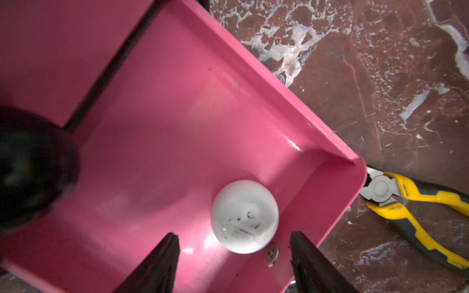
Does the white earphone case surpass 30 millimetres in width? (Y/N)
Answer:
Y
